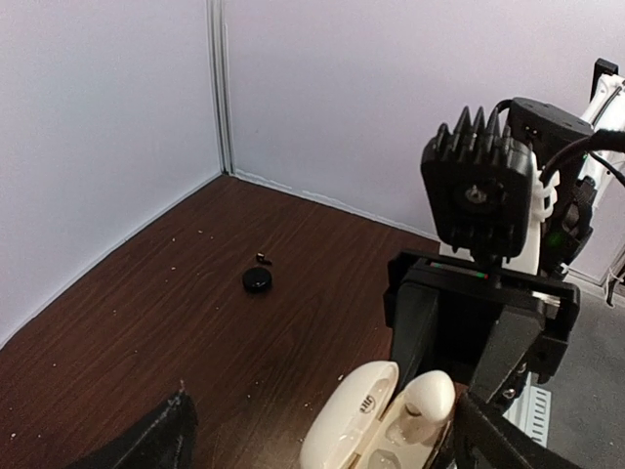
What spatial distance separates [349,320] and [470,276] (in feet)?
1.213

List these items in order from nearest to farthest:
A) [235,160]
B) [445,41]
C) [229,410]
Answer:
[229,410] → [445,41] → [235,160]

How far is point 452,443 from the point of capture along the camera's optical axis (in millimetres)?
93

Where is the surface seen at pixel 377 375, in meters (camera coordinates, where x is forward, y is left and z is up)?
(0.105, -0.019, -0.044)

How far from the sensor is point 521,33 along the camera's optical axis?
0.411 meters

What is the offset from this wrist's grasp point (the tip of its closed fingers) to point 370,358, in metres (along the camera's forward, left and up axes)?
(0.352, -0.069, -0.108)

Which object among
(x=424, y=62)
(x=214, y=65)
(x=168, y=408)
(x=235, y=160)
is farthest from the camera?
(x=235, y=160)

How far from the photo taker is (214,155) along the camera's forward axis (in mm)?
836

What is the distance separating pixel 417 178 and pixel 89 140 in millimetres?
668

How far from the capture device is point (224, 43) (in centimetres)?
67.6

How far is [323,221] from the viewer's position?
0.693 meters

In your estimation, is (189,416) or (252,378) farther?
(252,378)

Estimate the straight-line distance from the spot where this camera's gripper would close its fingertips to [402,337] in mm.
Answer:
51

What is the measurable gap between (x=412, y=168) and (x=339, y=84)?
23.4 centimetres

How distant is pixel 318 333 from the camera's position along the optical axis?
475 millimetres

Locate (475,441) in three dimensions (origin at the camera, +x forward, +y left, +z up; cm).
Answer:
(7.5, -4.4, -5.6)

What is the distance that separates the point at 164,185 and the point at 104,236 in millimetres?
191

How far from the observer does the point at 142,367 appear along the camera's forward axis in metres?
0.406

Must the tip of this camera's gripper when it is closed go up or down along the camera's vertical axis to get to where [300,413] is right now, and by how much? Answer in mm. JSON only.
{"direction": "down", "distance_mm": 160}

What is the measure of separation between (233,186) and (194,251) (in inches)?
10.02

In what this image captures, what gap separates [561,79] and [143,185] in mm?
861

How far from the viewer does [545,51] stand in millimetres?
407

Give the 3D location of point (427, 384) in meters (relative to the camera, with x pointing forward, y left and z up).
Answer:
(0.090, -0.032, -0.042)

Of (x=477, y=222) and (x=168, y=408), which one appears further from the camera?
(x=477, y=222)

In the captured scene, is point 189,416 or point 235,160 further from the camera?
point 235,160

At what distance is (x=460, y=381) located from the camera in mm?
158

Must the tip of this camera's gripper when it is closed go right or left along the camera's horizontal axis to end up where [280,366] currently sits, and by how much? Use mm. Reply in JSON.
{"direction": "left", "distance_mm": 57}
